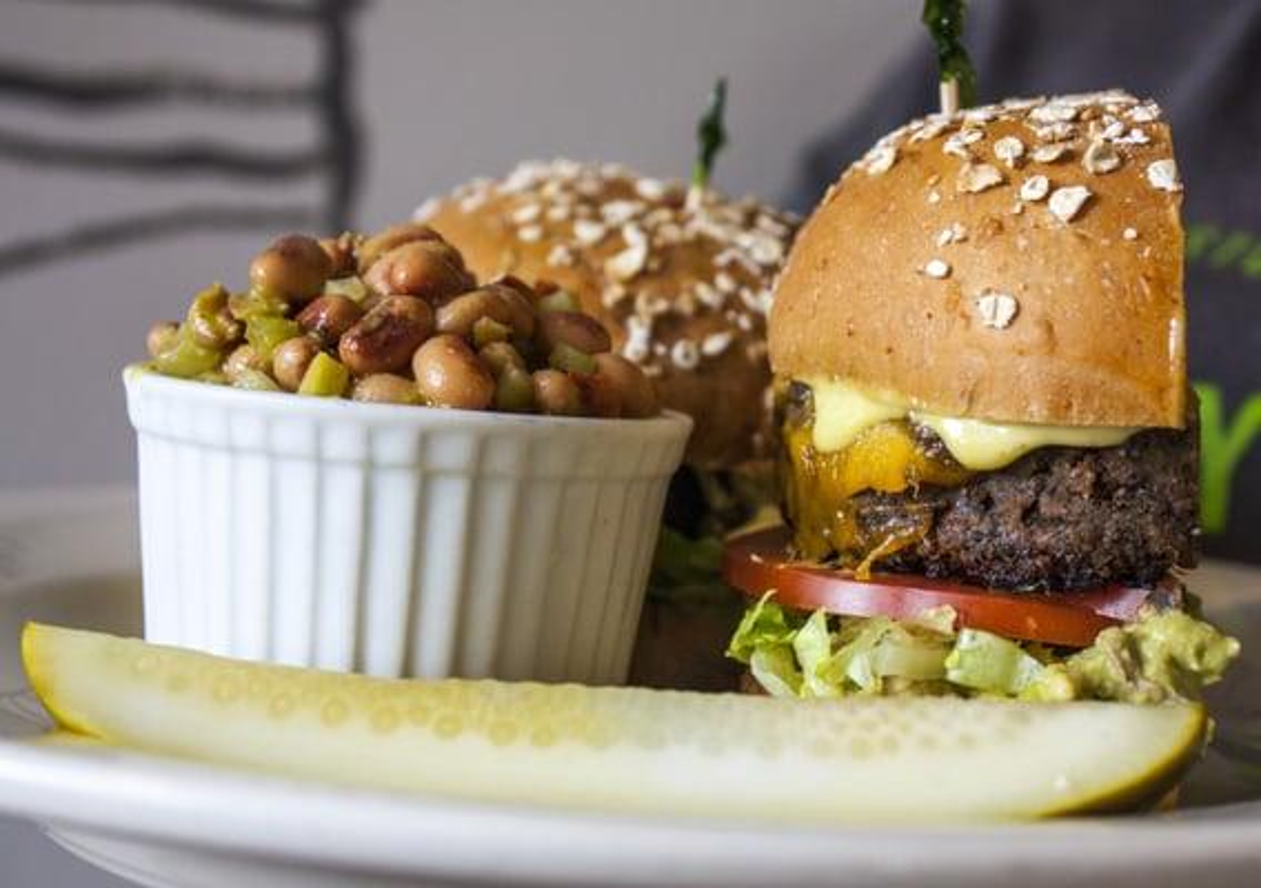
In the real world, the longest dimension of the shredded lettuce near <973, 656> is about 6.9 centimetres.
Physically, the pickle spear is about 14.2 centimetres in length.
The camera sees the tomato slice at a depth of 35.5 centimetres.
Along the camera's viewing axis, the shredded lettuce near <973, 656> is 34.6 centimetres out.
